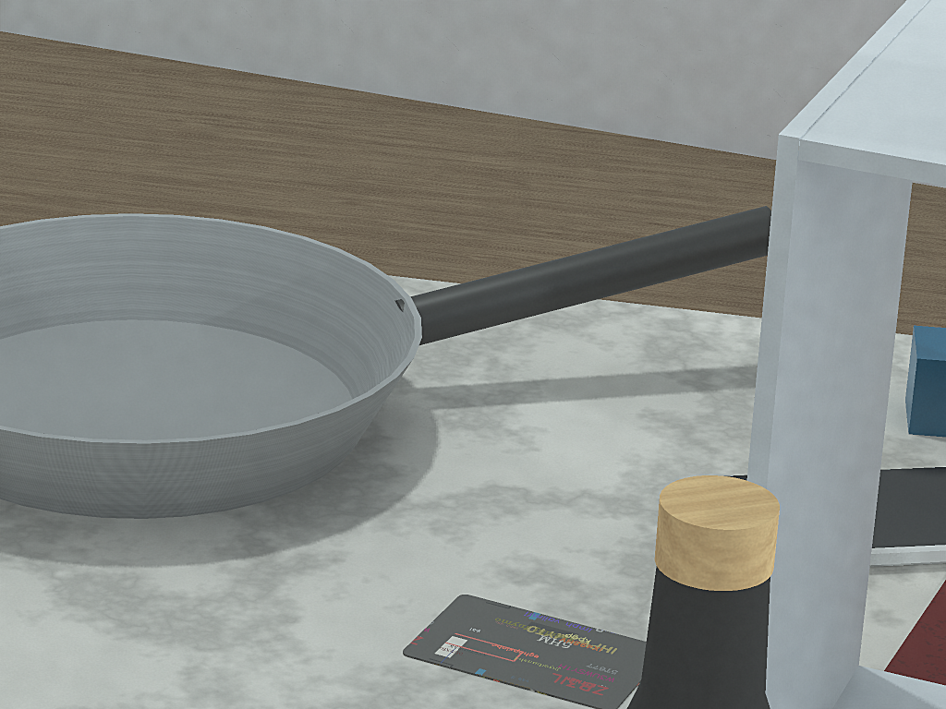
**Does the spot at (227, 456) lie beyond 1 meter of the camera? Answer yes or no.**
Yes

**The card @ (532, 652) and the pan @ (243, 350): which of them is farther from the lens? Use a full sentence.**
Of the card @ (532, 652) and the pan @ (243, 350), the one with the larger depth is the pan.

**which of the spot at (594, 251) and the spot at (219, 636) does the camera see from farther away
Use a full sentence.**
For the spot at (594, 251) versus the spot at (219, 636), the deeper object is the spot at (594, 251).

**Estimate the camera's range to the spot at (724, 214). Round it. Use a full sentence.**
In this image, the depth of the spot at (724, 214) is roughly 4.2 meters.

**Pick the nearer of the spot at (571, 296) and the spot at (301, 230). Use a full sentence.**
In the comparison between the spot at (571, 296) and the spot at (301, 230), the closer to the camera is the spot at (571, 296).

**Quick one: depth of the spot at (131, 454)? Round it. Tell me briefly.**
The spot at (131, 454) sits 1.2 meters from the camera.

